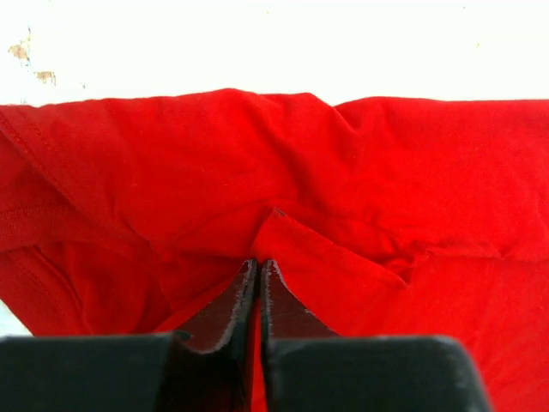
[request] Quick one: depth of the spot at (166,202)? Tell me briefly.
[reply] The spot at (166,202) is at a depth of 16.5 cm.
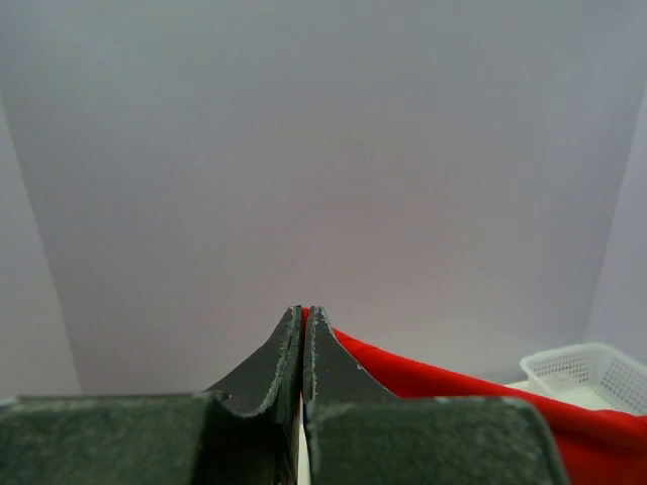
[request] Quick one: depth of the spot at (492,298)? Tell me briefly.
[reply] The spot at (492,298) is at a depth of 91.5 cm.
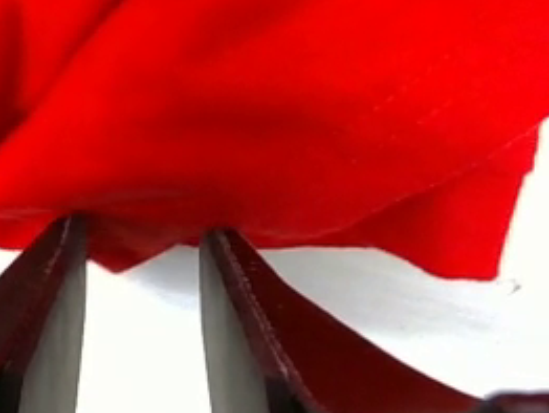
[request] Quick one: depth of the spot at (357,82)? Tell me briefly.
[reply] The spot at (357,82) is at a depth of 12.5 cm.
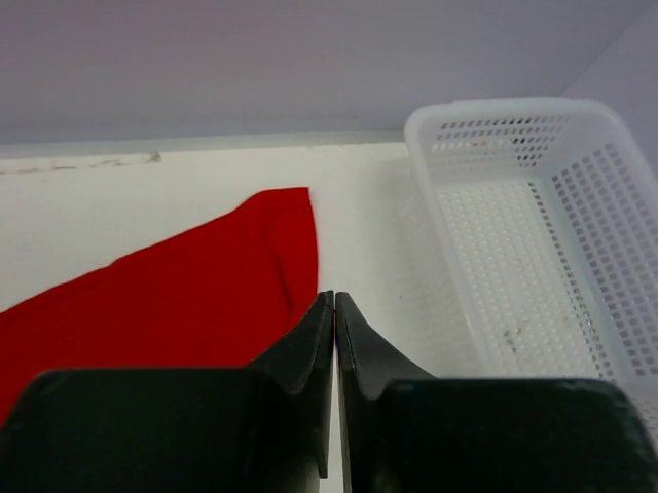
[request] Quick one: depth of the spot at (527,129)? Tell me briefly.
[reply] The spot at (527,129) is at a depth of 44.4 cm.
